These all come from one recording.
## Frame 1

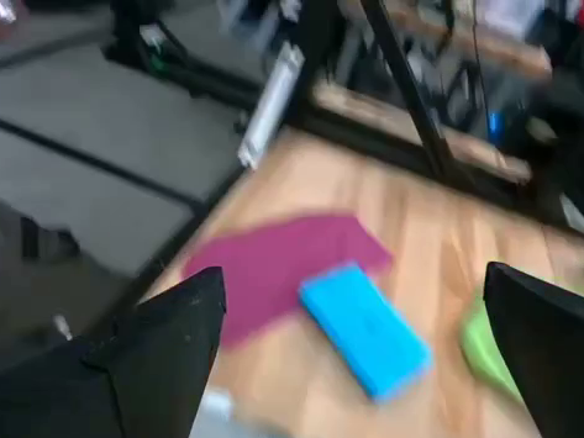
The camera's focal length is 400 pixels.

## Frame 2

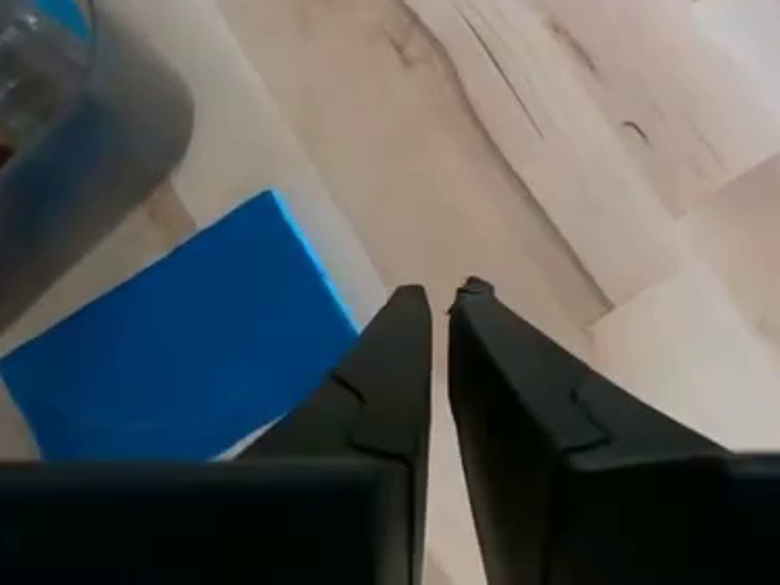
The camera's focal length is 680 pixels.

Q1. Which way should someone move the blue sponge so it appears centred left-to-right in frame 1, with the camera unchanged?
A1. Left

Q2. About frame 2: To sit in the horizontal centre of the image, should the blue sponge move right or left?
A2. Right

